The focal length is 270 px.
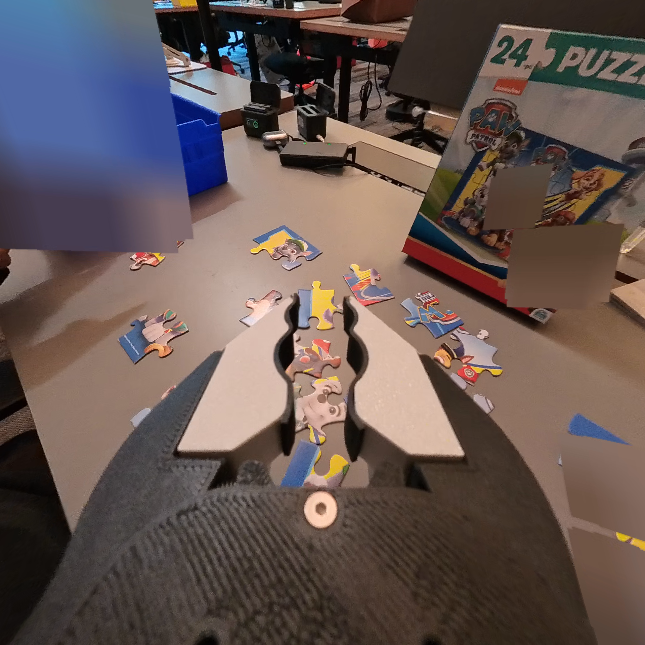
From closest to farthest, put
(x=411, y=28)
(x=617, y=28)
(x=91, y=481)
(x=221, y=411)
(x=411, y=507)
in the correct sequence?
1. (x=411, y=507)
2. (x=221, y=411)
3. (x=91, y=481)
4. (x=617, y=28)
5. (x=411, y=28)

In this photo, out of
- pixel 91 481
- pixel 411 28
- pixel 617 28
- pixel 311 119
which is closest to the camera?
pixel 91 481

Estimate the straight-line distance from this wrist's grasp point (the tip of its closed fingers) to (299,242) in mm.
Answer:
263

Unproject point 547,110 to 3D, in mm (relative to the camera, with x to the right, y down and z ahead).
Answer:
(192, -182, 232)

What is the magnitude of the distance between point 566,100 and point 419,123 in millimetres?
2195

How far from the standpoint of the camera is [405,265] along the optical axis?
0.365 meters

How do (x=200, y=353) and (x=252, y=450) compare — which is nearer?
(x=252, y=450)

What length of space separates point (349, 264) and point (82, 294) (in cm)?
33.0

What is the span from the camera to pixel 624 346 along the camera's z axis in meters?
0.288

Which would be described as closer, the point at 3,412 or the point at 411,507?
the point at 411,507

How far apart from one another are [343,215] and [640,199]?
321mm

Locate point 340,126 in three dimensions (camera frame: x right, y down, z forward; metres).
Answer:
(0.045, -0.499, 0.689)

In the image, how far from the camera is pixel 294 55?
2.365 m

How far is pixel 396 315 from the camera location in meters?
0.312

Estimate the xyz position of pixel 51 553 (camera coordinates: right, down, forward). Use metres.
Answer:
(-0.181, 0.154, 0.181)

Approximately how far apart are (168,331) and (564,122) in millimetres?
417

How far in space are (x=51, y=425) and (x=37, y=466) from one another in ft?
0.319

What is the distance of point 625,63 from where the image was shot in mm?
198

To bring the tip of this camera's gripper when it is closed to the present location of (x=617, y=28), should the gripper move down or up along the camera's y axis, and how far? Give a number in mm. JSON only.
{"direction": "up", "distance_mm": 241}

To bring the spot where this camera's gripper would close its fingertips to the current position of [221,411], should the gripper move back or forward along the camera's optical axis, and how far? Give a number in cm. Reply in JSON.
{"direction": "back", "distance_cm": 8.0}

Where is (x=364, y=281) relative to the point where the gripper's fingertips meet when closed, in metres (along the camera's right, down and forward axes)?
(0.054, -0.038, 0.192)

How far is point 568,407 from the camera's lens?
24.7 cm

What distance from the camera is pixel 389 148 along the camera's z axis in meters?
0.604

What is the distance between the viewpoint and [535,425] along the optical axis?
23.6cm

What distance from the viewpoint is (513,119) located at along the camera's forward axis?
24.7 centimetres

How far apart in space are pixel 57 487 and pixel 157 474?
23.8cm

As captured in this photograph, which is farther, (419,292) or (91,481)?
(419,292)
